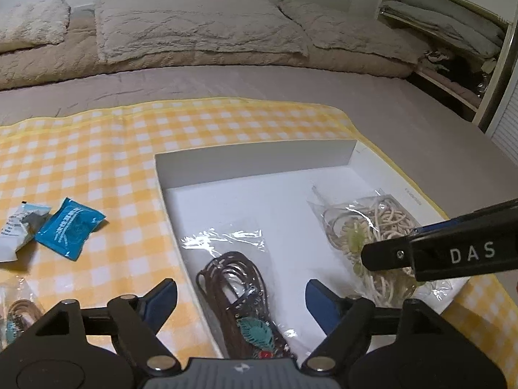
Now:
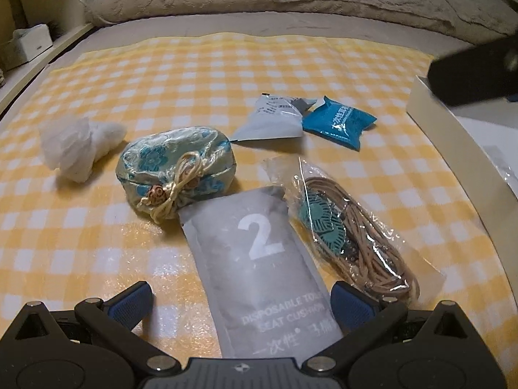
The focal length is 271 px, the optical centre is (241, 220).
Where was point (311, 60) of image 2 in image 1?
[88, 144]
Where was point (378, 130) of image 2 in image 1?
[107, 229]
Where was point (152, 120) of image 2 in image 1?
out of view
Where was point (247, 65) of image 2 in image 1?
[29, 162]
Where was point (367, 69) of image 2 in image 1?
[143, 142]
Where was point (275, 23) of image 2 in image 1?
[90, 92]
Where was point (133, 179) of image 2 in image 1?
out of view
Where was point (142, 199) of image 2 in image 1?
out of view
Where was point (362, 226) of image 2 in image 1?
hidden
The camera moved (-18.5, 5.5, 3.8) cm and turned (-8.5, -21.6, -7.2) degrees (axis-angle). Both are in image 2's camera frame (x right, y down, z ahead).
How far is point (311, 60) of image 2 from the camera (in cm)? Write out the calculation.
Same point in image 1: (88, 144)
Lens distortion: too large to triangulate
Estimated depth ~ 36.2 cm
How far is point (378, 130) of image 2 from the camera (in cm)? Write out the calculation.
Same point in image 1: (107, 229)
Lens distortion: too large to triangulate
Estimated depth ~ 25.9 cm
